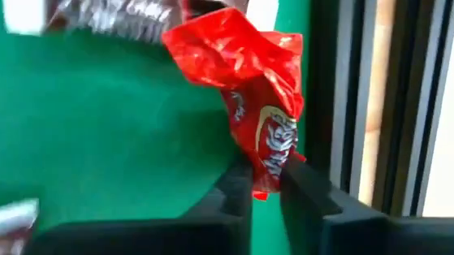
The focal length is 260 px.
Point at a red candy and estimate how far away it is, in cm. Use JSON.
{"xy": [235, 58], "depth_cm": 7.4}
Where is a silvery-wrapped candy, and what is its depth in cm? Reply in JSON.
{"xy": [120, 4], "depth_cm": 7.2}
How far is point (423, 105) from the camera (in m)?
0.134
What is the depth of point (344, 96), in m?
0.109
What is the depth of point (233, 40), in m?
0.075
